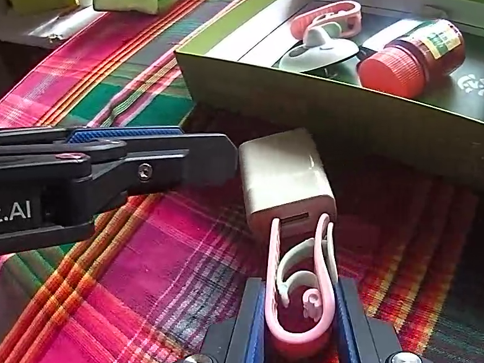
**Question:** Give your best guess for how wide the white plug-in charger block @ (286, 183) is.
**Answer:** 3.1 cm

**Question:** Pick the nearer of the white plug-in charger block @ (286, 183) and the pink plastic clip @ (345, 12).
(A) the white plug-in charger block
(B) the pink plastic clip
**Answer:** (A)

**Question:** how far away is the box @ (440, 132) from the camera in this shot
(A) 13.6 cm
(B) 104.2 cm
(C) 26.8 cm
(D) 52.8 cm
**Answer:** (A)

